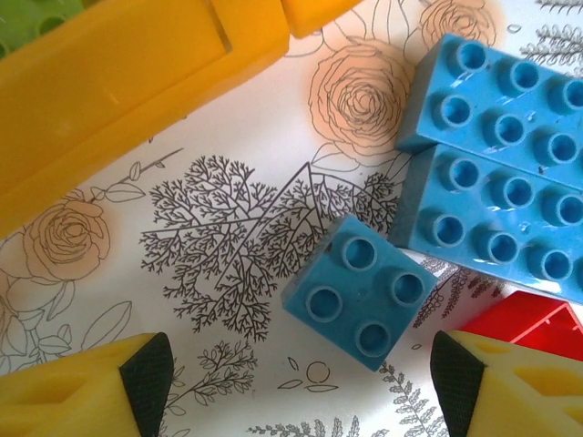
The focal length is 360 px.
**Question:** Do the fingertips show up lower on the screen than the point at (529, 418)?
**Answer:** no

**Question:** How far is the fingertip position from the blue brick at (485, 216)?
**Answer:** approximately 63 millimeters

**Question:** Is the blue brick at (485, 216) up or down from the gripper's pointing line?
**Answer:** up

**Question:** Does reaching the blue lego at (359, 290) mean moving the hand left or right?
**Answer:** right

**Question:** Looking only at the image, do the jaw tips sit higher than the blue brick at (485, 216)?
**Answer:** no

